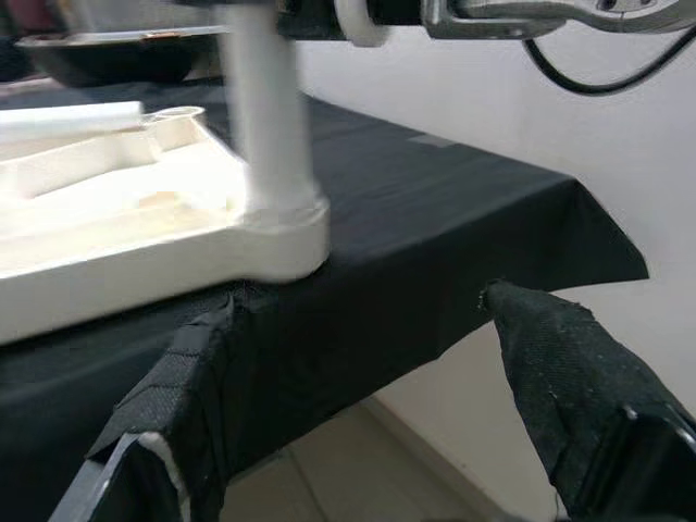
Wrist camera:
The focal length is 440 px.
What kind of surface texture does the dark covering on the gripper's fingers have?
The covering has a rough, woven, fabric-like texture.

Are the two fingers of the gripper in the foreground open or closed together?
The gripper's two fingers are open, with a clear gap between them.

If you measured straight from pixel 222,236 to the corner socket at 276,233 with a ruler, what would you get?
3.2 cm

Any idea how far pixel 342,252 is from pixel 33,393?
19.0 cm

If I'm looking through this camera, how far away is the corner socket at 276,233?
25.6 cm

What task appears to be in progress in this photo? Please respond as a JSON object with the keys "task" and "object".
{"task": "assembling or handling a structure on a table", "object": "white plastic tray-like piece with a post at its corner"}

